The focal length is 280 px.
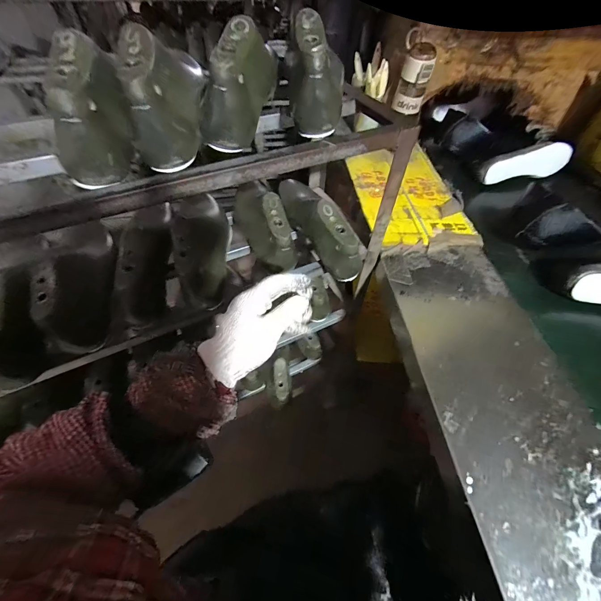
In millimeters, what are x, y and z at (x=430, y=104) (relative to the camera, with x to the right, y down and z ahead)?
(355, -536, 777)

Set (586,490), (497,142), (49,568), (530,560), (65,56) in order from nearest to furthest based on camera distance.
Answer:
(49,568), (65,56), (530,560), (586,490), (497,142)

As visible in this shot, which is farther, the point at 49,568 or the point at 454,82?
the point at 454,82

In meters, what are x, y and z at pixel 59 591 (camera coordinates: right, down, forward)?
(-0.121, 0.146, 0.143)

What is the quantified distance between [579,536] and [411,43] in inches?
36.07

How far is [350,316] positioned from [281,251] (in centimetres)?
31.7

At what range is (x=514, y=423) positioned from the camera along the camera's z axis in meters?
0.38

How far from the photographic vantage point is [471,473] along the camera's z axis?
0.34 metres

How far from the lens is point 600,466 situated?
1.152 ft

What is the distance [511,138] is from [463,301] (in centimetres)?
67.2

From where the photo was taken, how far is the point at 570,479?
343 millimetres

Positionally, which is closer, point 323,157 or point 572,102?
point 323,157

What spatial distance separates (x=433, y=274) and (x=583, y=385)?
36.0 centimetres

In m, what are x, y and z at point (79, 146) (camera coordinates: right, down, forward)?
(-0.192, -0.133, 0.247)

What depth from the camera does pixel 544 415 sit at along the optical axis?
0.39m

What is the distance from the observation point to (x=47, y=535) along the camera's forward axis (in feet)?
0.54

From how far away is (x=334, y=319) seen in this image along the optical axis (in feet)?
2.26

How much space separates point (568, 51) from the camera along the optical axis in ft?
2.25

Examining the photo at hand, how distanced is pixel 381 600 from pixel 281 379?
42.5 centimetres

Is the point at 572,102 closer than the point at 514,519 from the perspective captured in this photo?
No

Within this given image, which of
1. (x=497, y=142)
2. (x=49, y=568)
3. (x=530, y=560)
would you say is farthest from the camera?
(x=497, y=142)

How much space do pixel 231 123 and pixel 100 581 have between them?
1.223 feet

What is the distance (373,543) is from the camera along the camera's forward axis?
458 mm
